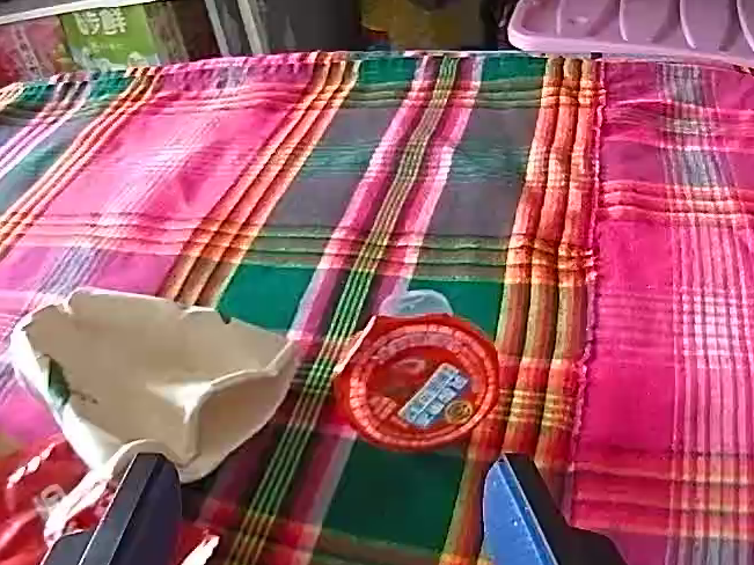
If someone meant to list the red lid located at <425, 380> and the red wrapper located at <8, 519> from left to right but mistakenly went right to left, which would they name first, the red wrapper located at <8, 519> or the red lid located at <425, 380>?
the red lid

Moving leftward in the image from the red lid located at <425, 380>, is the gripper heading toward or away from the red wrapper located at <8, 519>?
toward

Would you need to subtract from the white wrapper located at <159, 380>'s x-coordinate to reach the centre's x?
no

